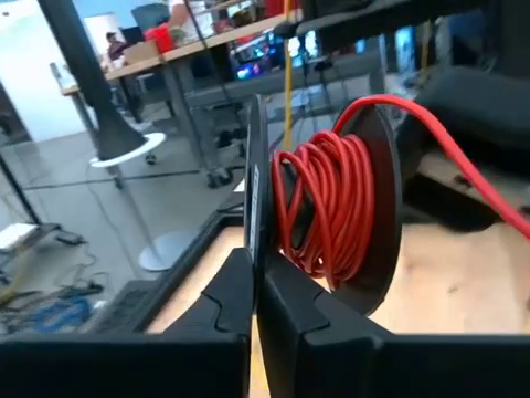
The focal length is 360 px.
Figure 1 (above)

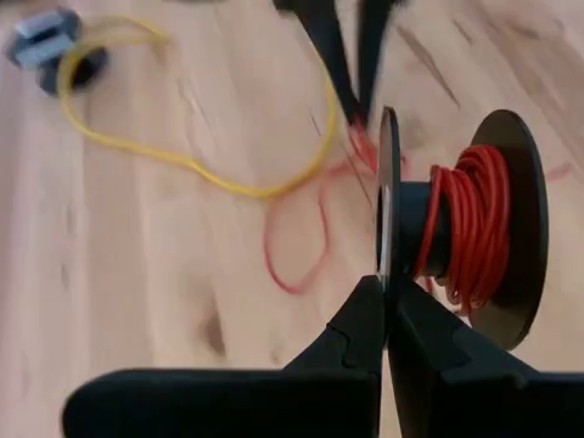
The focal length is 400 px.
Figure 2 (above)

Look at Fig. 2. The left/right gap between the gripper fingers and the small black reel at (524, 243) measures 3.3 cm to the right.
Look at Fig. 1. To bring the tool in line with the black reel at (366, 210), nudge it right.
